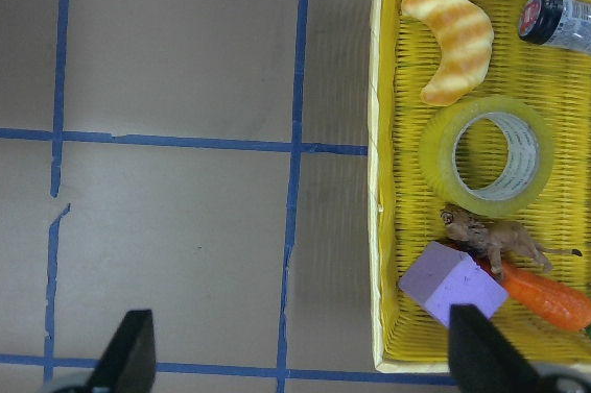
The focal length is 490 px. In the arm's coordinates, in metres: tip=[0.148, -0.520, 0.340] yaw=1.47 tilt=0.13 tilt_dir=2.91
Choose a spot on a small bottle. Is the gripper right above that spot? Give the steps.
Small bottle: at (556, 20)
Going straight down, the gripper lands at: (272, 207)
Error right in the picture ≈ 0.258 m
Error up in the picture ≈ 0.170 m
Picture right, in the arm's axes = (cos(yaw), sin(yaw)) = (cos(1.47), sin(1.47)) = (0.101, 0.995)
Picture up, in the arm's axes = (-sin(yaw), cos(yaw)) = (-0.995, 0.101)
Move = error right * picture right + error up * picture up = 0.258 * (0.101, 0.995) + 0.170 * (-0.995, 0.101) = (-0.143, 0.274) m
Target = tip + move = (0.148, -0.520) + (-0.143, 0.274) = (0.005, -0.246) m
Length of the move = sqrt((-0.143)^2 + 0.274^2) = 0.309 m
Lined up (within 0.02 m)? 0.309 >= 0.02, so no
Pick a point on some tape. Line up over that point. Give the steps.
Tape: at (523, 178)
Going straight down, the gripper lands at: (272, 207)
Error right in the picture ≈ 0.234 m
Error up in the picture ≈ 0.027 m
Picture right, in the arm's axes = (cos(yaw), sin(yaw)) = (cos(1.47), sin(1.47)) = (0.101, 0.995)
Picture up, in the arm's axes = (-sin(yaw), cos(yaw)) = (-0.995, 0.101)
Move = error right * picture right + error up * picture up = 0.234 * (0.101, 0.995) + 0.027 * (-0.995, 0.101) = (-0.003, 0.236) m
Target = tip + move = (0.148, -0.520) + (-0.003, 0.236) = (0.145, -0.284) m
Length of the move = sqrt((-0.003)^2 + 0.236^2) = 0.236 m
Lined up already (within 0.02 m)? 0.236 >= 0.02, so no
